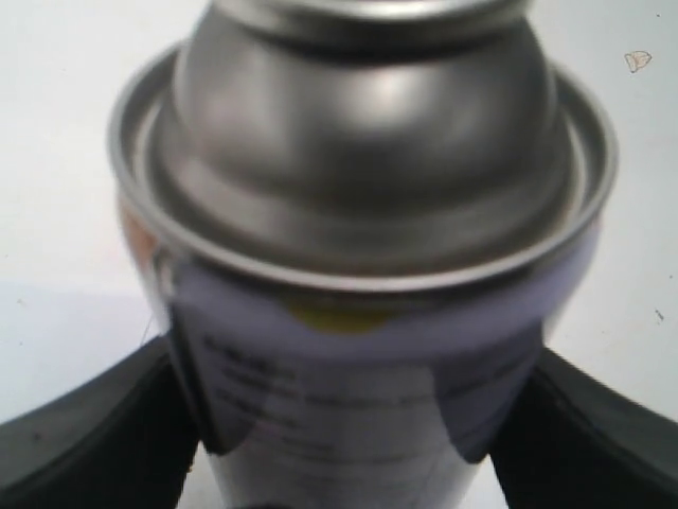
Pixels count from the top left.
- the spot at pixel (30, 356) depth from viewpoint: 19 cm.
- viewer distance to the spot at pixel (124, 92): 28 cm.
- closer one (the spot at pixel (638, 127), the spot at pixel (647, 19)): The spot at pixel (638, 127).
- measured depth of the spot at pixel (31, 118): 27 cm.
